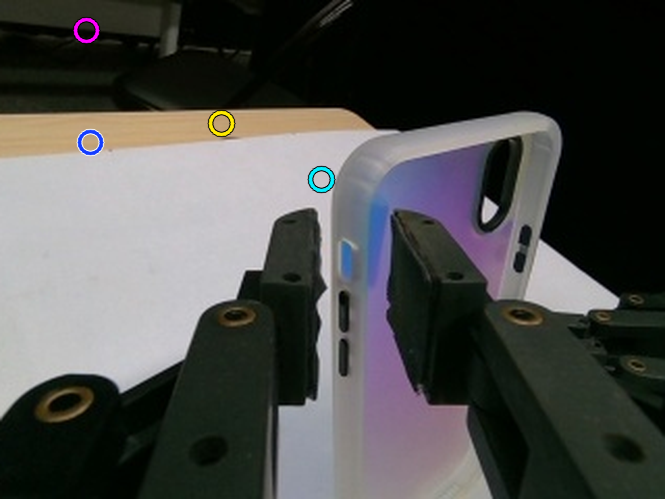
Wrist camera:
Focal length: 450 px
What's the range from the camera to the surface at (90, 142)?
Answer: 39.4 cm
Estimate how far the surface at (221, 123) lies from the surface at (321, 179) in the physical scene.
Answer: 14.3 cm
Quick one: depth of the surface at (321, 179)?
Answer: 46.1 cm
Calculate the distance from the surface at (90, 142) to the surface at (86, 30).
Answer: 137.6 cm
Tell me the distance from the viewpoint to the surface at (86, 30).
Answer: 146.3 cm
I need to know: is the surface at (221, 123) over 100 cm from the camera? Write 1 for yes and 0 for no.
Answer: 0
